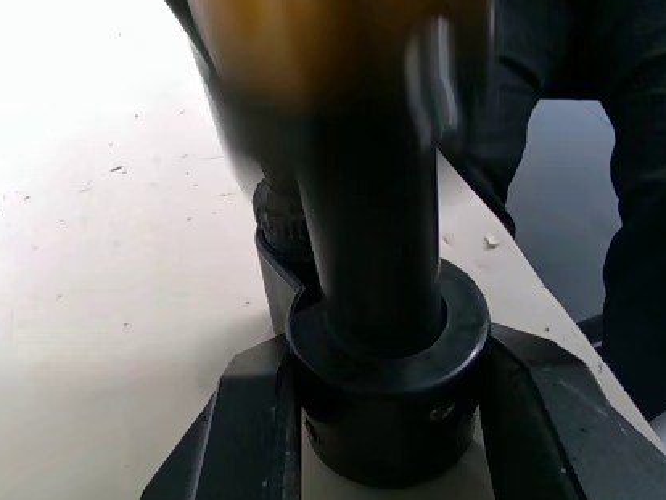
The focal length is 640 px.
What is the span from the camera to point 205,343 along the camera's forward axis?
0.374ft

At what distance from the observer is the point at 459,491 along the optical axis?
0.091 metres

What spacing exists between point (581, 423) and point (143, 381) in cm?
7.3

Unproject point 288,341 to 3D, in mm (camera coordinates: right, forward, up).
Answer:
(-6, 86, -12)

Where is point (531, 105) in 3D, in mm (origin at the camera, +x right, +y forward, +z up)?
(196, 631, 142)

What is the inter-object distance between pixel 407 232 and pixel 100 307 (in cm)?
7.6

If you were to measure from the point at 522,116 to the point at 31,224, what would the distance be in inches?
21.54

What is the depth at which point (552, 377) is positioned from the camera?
0.074 m

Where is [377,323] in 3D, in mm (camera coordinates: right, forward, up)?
(6, 79, -9)

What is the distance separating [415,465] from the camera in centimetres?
8.8

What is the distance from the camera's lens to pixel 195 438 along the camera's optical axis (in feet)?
0.225

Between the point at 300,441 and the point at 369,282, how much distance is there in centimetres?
2.2

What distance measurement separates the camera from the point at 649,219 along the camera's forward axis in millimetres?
509

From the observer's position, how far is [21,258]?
0.133 meters

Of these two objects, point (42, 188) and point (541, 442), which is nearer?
point (541, 442)

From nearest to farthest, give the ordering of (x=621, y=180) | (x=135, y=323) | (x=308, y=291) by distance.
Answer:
1. (x=308, y=291)
2. (x=135, y=323)
3. (x=621, y=180)

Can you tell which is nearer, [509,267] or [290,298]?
[290,298]

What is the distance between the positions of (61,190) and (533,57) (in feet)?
1.883

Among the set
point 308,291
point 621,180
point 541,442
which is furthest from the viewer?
point 621,180

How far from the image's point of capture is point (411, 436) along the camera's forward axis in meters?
0.082

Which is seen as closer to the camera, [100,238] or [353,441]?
[353,441]

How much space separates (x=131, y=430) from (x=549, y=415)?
6.7 centimetres

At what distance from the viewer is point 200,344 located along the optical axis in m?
0.114
